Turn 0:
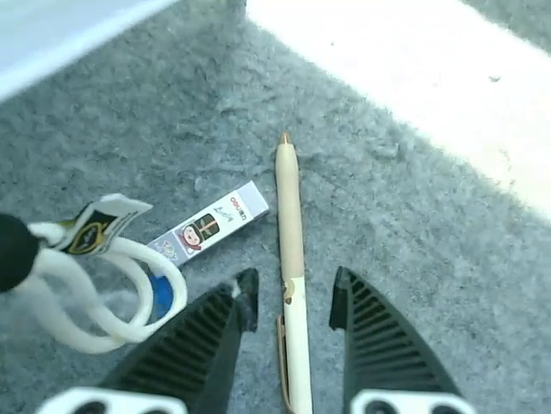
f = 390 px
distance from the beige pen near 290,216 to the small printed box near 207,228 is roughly 4 centimeters
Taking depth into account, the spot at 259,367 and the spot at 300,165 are 10 centimeters apart.
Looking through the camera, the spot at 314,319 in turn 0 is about 19 centimeters away.
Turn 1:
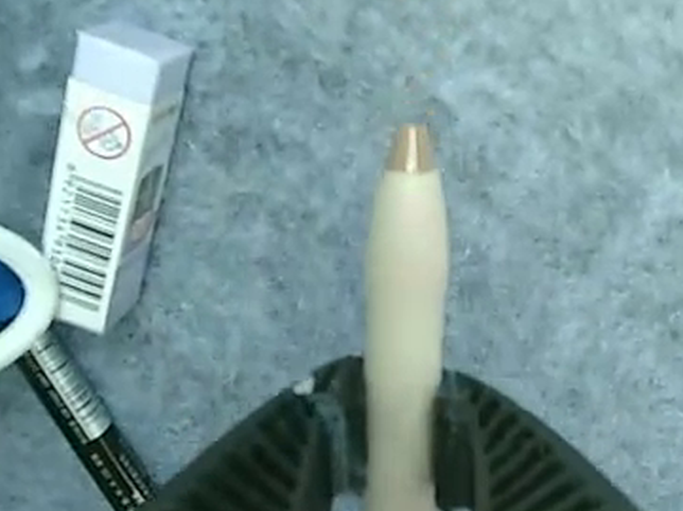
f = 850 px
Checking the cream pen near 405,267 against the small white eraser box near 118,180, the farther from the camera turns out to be the small white eraser box.
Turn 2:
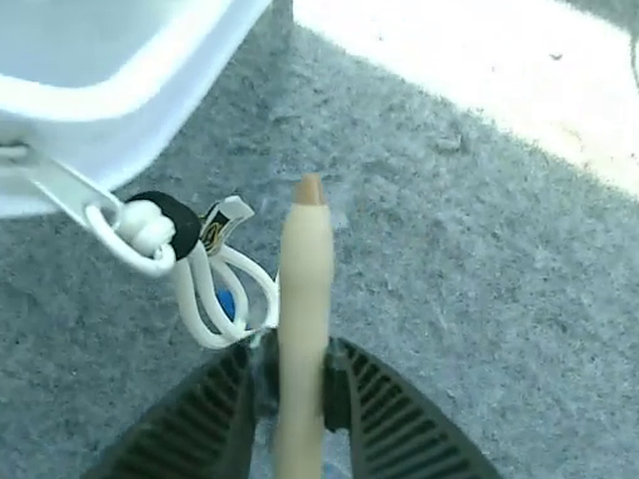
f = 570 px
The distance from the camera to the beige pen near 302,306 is 11 centimeters.
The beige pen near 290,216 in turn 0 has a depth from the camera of 18 centimeters.
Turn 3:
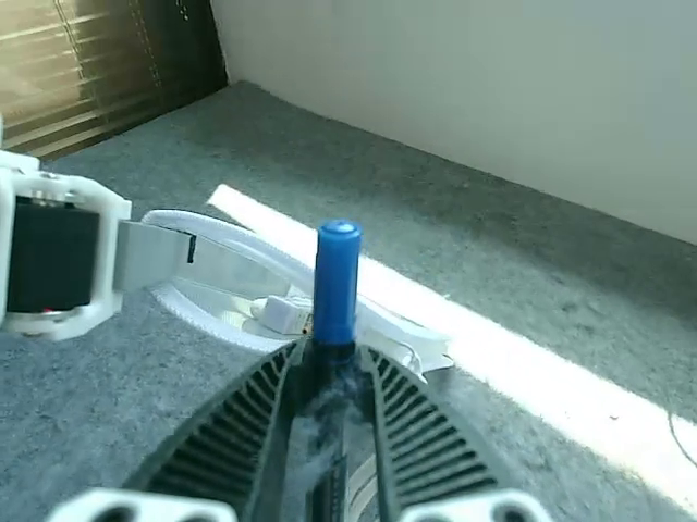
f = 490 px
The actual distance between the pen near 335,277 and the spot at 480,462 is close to 5 centimeters.
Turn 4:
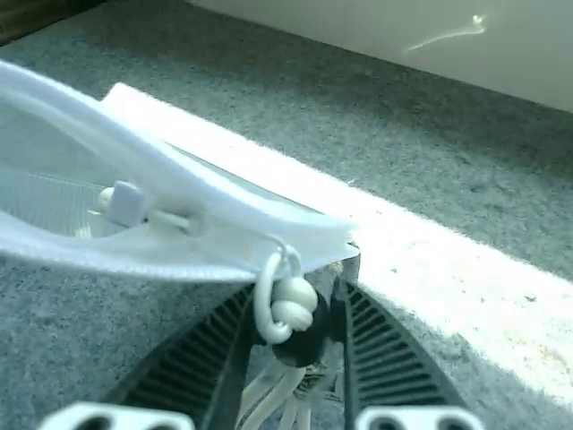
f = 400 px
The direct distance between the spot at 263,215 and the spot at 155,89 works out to 37 centimeters.
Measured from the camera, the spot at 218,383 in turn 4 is 9 centimeters away.
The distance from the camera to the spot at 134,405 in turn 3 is 35 centimeters.
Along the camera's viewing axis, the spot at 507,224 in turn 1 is 17 centimeters out.
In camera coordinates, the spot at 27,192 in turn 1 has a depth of 19 centimeters.
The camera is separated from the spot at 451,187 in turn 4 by 31 centimeters.
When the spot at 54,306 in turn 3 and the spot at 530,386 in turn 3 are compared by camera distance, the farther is the spot at 530,386 in turn 3.
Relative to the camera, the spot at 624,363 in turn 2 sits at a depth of 25 centimeters.
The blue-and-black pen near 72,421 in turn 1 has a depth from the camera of 20 centimeters.
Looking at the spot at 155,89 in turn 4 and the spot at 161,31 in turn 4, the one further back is the spot at 161,31 in turn 4.
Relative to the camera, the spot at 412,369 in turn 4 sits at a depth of 9 centimeters.
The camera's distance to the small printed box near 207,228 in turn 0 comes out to 17 centimeters.
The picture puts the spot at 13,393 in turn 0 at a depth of 18 centimeters.
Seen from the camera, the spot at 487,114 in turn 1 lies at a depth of 16 centimeters.
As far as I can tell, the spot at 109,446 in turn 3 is 33 centimeters from the camera.
